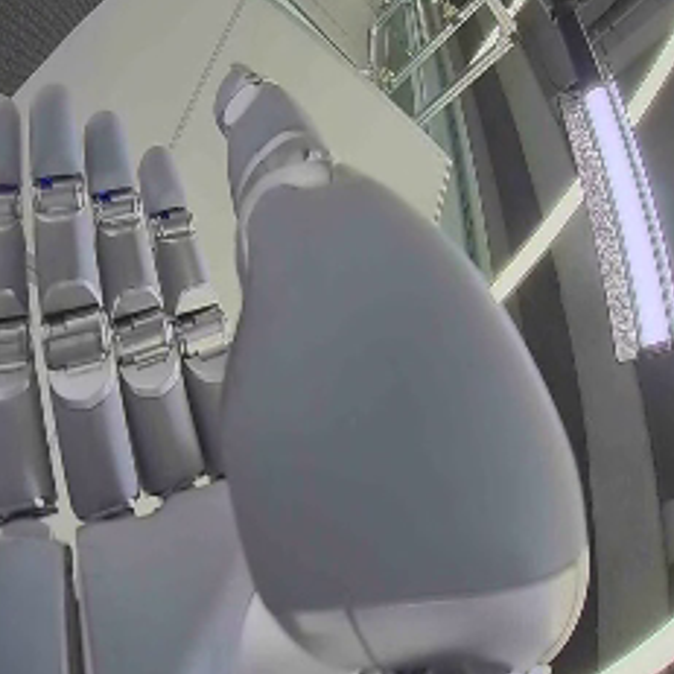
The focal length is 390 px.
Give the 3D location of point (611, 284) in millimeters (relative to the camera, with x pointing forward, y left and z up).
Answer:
(556, -440, 47)

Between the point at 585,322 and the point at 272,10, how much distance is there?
221.0 centimetres

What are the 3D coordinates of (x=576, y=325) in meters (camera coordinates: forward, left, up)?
(2.265, -1.492, 0.003)

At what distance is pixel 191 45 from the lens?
108.4 centimetres

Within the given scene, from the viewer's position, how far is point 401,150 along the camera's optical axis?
1.416 m

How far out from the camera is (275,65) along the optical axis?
1.188 m

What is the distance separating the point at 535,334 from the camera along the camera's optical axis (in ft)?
7.874

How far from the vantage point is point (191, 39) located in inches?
42.43

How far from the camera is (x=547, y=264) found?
2464 millimetres

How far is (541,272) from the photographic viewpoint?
2468 mm

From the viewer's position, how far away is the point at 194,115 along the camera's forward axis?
1164mm

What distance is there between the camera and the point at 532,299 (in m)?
2.473

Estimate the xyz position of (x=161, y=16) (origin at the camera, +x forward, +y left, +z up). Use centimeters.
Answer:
(99.8, 55.1, 81.5)
